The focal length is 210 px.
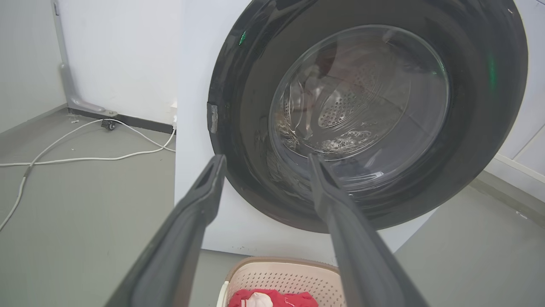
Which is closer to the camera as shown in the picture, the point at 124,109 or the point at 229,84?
the point at 229,84

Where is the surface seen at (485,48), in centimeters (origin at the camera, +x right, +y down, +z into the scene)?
(30.6, -14.0, 28.1)

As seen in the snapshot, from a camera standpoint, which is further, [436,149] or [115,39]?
[115,39]

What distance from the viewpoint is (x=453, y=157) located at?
374 mm

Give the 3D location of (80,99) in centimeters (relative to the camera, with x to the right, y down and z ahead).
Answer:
(-92.4, -22.3, 97.2)

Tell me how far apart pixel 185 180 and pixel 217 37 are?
293mm

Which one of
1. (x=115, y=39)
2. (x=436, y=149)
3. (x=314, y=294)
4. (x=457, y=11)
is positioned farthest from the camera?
(x=115, y=39)

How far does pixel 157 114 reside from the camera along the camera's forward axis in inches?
40.15

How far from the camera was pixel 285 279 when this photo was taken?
0.515m

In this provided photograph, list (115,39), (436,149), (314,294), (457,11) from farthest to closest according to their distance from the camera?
1. (115,39)
2. (314,294)
3. (436,149)
4. (457,11)

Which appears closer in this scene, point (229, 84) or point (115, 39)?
point (229, 84)

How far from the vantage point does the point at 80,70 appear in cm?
89.5

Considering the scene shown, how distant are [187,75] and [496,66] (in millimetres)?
469

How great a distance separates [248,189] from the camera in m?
0.420

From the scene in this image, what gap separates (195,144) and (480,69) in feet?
1.590

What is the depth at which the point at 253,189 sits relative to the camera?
1.380 ft

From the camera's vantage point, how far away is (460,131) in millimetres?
352

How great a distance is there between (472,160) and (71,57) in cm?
139.2

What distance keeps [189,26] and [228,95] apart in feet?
0.360

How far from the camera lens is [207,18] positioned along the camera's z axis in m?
0.289

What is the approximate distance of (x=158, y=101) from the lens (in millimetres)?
980

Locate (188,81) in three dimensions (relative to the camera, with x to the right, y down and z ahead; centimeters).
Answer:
(-13.4, -10.4, 33.5)

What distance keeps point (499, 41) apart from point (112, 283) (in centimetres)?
88.8
